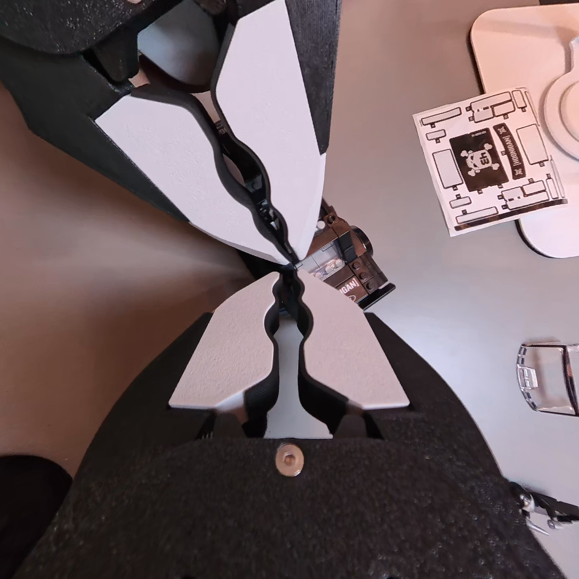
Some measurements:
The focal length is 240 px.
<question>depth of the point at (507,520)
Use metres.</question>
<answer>0.045 m</answer>
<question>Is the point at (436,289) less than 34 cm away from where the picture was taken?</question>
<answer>Yes</answer>
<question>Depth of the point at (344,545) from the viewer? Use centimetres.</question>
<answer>3.9 cm</answer>
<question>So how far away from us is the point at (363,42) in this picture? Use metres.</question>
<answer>0.209 m</answer>
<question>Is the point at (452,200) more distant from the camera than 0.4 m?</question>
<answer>No</answer>
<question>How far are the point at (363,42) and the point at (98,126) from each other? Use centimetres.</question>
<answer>24.4 cm</answer>
